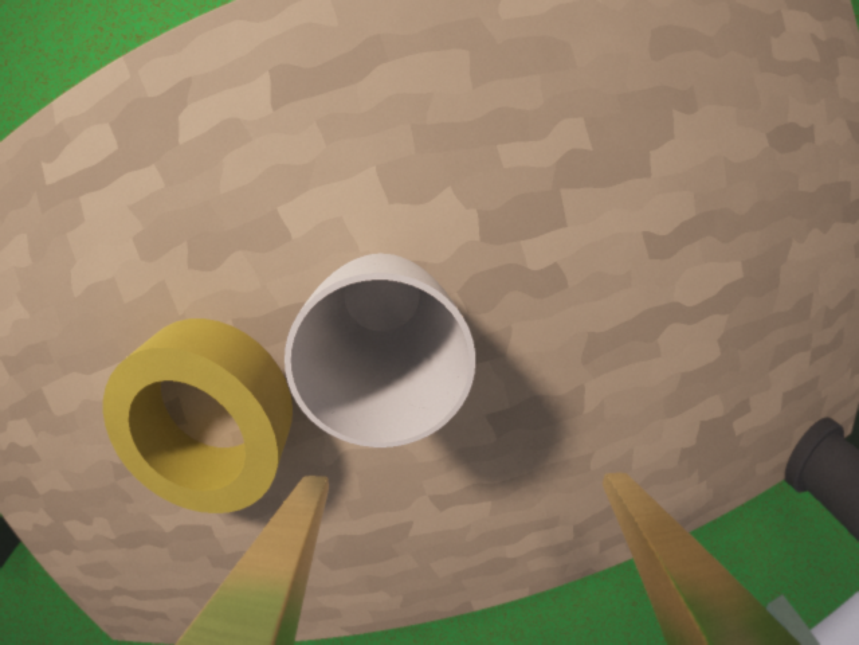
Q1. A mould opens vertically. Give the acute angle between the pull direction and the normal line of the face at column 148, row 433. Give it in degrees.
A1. About 90 deg.

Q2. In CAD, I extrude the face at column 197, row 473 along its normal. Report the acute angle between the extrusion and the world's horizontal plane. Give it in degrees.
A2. About 0 deg.

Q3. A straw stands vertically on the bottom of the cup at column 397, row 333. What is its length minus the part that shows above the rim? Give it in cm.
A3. About 10 centimeters.

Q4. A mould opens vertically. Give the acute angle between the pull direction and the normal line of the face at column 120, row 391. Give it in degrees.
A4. About 0 deg.

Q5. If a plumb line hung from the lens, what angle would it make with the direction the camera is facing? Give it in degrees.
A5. About 20 deg.

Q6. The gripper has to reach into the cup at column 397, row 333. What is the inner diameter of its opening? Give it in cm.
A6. About 7 centimeters.

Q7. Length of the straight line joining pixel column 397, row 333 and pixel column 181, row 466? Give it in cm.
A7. About 17 centimeters.

